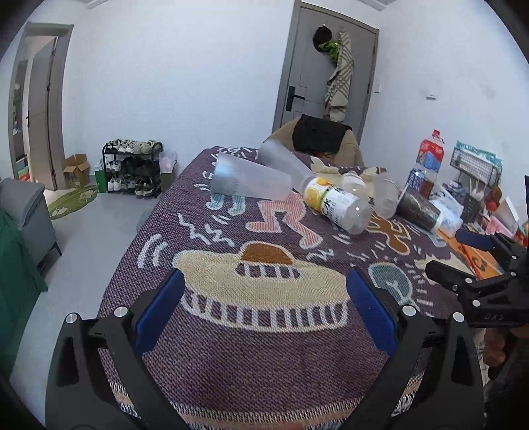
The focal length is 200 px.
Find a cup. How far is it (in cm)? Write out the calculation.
Location: (235, 176)
Endpoints: (213, 172), (289, 194)
Apparent span = √((289 − 213)² + (194 − 172)²) = 79 px
Real span ≈ 15.4 cm
Distance = focal length × real span ÷ apparent span = 200 × 15.4 ÷ 79 = 39.0 cm
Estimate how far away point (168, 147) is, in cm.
173.9
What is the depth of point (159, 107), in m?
1.525
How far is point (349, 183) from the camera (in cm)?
41.6
